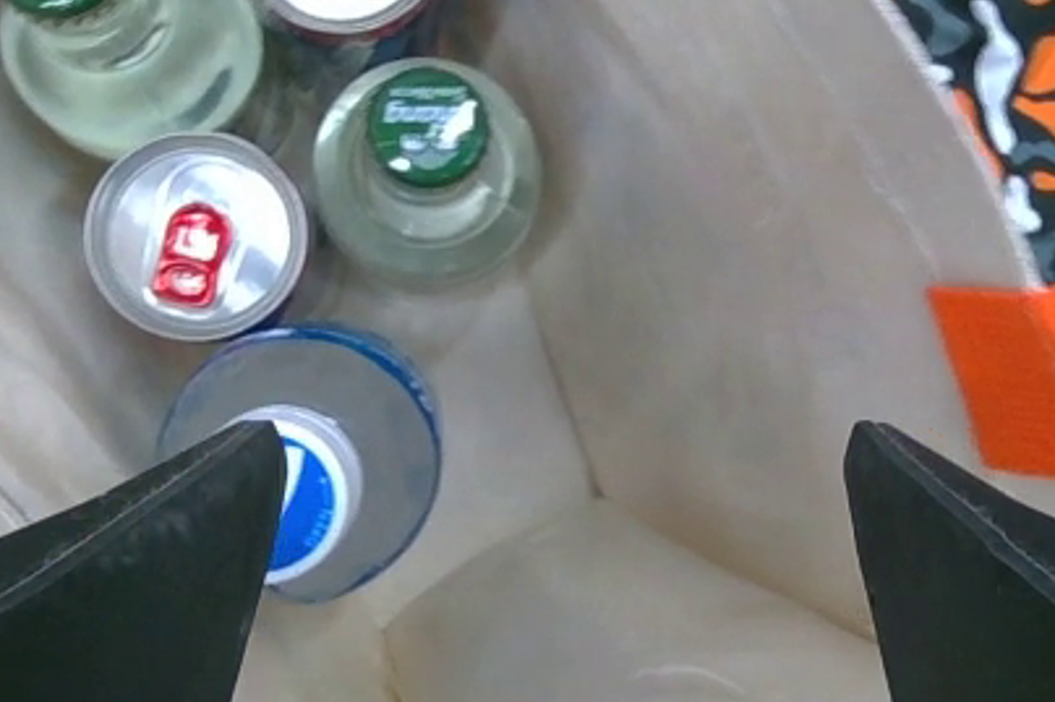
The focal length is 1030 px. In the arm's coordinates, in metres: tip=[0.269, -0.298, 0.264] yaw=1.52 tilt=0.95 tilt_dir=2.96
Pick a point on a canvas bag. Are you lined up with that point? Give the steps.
Canvas bag: pixel (729, 147)
Going straight down, the gripper lands at: (471, 407)
Offset right in the picture ≈ 0.051 m
Offset up in the picture ≈ 0.065 m
Picture right, in the arm's axes = (cos(yaw), sin(yaw)) = (cos(1.52), sin(1.52)) = (0.051, 0.999)
Picture up, in the arm's axes = (-sin(yaw), cos(yaw)) = (-0.999, 0.051)
Move = offset right × picture right + offset up × picture up = 0.051 × (0.051, 0.999) + 0.065 × (-0.999, 0.051) = (-0.062, 0.054) m
New position = tip + move = (0.269, -0.298) + (-0.062, 0.054) = (0.207, -0.244) m
Distance to move = √((-0.062)² + 0.054²) = 0.082 m
Lined up (within 0.02 m)? 0.082 ≥ 0.02, so no
